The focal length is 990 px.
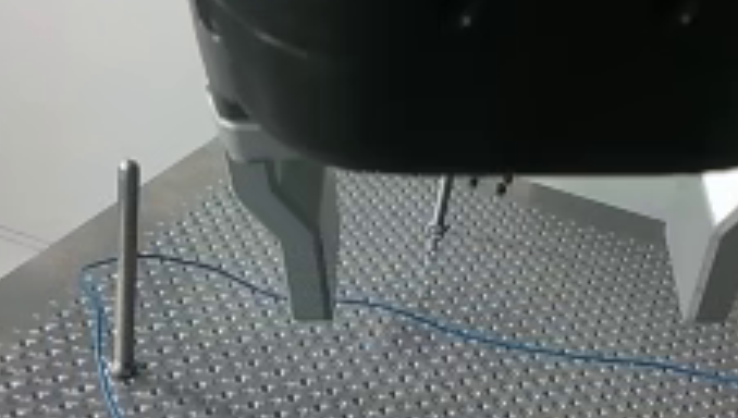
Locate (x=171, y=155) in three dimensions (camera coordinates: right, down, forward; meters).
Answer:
(-0.344, -0.093, 1.770)

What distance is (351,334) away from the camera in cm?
75.0

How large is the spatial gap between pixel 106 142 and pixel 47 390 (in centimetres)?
121.2

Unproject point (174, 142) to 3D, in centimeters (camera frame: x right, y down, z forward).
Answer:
(-33.5, -11.5, 175.3)

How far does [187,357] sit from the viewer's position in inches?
27.45

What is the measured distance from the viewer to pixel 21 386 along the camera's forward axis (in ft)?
2.130

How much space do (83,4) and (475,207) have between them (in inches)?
38.98

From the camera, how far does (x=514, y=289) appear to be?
841 millimetres

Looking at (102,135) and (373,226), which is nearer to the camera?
(373,226)

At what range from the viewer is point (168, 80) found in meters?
1.701

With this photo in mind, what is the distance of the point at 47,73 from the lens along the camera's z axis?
1.790 metres

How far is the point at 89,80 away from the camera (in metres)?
1.762

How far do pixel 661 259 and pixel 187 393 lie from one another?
48.1 cm

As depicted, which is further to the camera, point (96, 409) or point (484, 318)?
point (484, 318)

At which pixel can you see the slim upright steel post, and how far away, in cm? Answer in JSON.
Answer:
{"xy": [125, 266], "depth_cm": 63.5}

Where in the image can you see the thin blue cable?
[582, 354]

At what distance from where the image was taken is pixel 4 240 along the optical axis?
6.539ft

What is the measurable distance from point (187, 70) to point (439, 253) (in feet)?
3.021

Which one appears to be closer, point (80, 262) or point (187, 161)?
point (80, 262)
